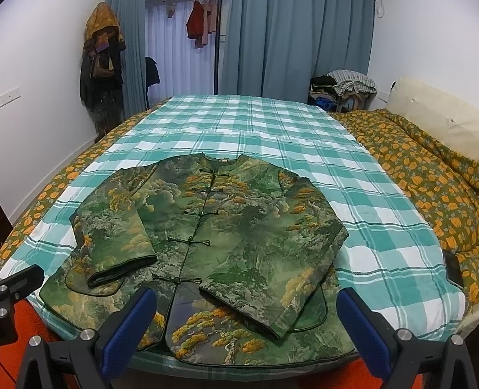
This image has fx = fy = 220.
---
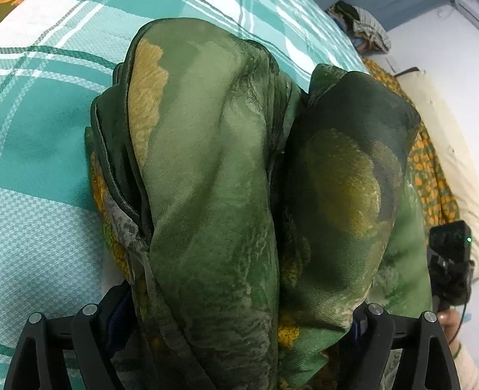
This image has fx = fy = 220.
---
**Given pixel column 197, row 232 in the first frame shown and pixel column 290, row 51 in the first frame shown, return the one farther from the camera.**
pixel column 290, row 51 in the first frame shown

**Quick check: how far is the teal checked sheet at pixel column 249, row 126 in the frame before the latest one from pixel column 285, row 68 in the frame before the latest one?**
190 cm

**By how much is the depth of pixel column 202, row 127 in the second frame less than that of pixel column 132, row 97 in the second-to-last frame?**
262 cm

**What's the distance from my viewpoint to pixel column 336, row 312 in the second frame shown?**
6 cm

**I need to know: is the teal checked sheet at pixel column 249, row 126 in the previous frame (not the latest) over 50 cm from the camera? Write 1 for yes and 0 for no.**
1

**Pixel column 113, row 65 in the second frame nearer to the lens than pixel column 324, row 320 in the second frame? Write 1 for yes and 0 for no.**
0

